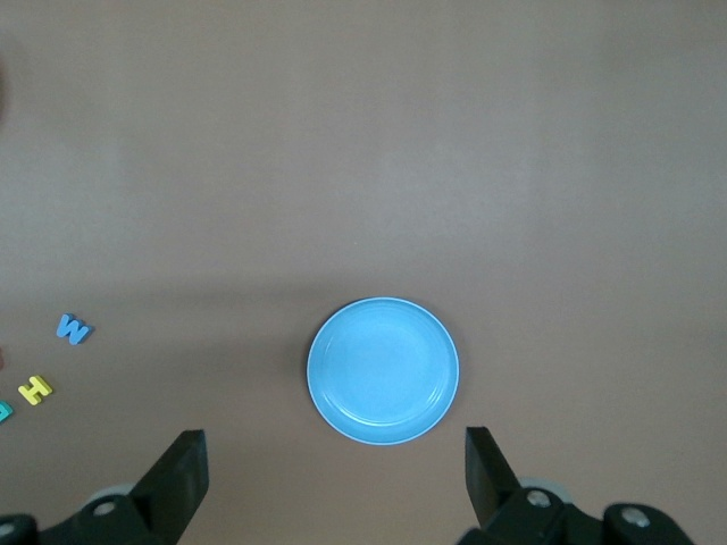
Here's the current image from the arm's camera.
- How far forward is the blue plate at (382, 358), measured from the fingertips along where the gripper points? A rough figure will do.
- 41 centimetres
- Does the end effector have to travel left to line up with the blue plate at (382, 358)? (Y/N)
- N
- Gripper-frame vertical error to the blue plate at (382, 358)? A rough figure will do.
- down 10 centimetres
